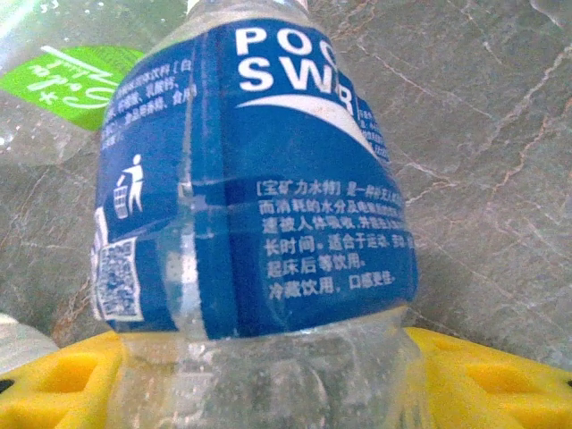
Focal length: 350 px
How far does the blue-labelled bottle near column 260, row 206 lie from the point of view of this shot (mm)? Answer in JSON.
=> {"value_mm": 60}
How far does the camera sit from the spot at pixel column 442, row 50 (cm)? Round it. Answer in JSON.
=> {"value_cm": 11}
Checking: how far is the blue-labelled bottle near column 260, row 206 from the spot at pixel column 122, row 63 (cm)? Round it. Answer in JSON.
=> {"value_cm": 9}
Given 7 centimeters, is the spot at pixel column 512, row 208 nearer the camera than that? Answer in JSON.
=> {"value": false}
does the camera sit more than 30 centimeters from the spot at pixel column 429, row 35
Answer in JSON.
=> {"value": false}
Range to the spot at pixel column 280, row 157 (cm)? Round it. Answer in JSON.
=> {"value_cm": 6}
